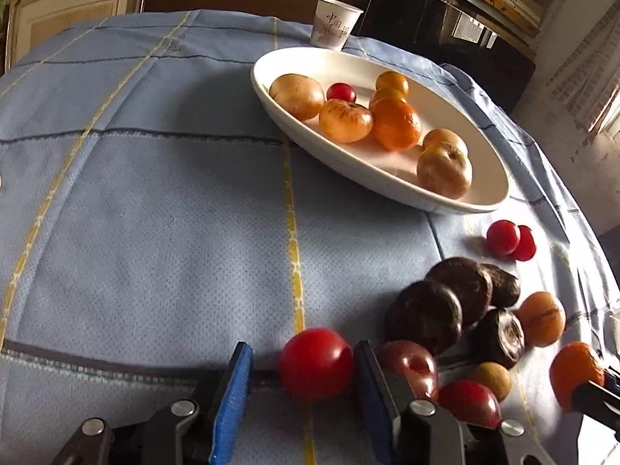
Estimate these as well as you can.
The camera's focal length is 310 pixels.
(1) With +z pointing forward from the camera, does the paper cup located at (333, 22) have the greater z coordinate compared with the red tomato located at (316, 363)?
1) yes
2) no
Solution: 1
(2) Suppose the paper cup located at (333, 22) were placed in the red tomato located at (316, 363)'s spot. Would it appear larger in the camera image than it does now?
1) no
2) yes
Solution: 2
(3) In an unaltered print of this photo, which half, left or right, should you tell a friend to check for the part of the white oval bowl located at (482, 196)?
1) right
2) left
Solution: 1
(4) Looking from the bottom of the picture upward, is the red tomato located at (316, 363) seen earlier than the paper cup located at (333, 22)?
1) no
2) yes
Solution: 2
